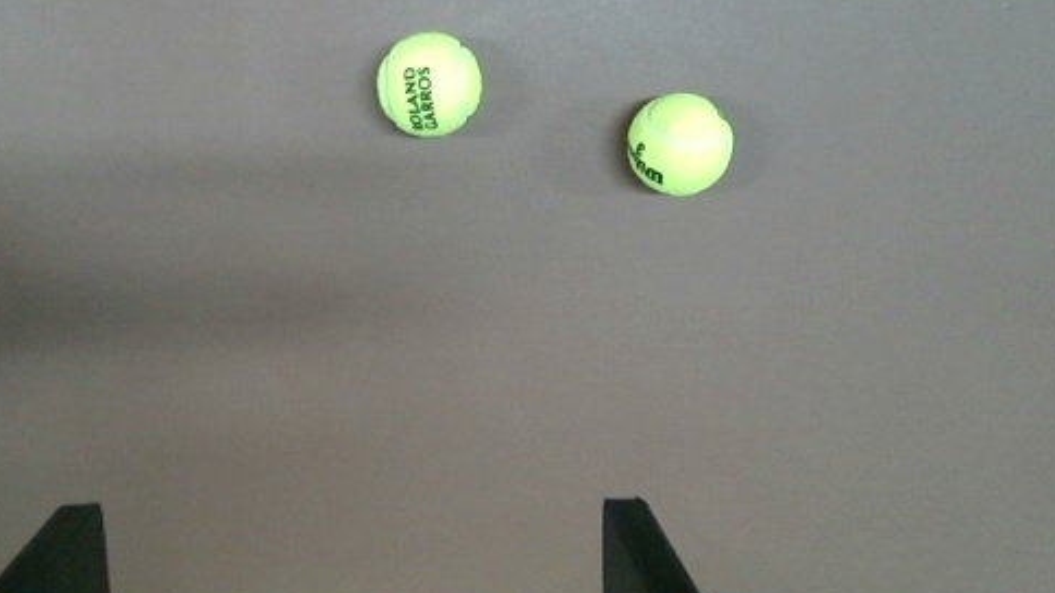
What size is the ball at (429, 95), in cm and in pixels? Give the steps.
Physical span ≈ 6.7 cm
Edges: (429, 31), (429, 136)
Span in pixels = 136 - 31 = 105 px
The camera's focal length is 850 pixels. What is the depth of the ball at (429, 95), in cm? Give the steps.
Distance = focal length × physical span / span in pixels = 850 × 6.7 / 105 = 54.2 cm
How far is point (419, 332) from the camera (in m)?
0.626
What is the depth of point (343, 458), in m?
0.647
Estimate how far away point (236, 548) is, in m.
0.663
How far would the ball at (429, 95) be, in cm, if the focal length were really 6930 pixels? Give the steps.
Distance = focal length × physical span / span in pixels = 6930 × 6.7 / 105 = 442.2 cm
